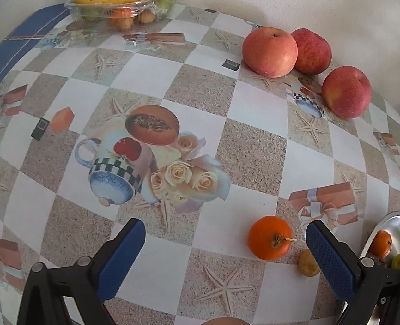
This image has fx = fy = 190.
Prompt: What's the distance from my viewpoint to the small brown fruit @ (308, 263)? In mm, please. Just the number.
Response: 128

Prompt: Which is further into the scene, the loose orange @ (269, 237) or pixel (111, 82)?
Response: pixel (111, 82)

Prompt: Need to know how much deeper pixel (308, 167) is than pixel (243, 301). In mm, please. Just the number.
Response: 47

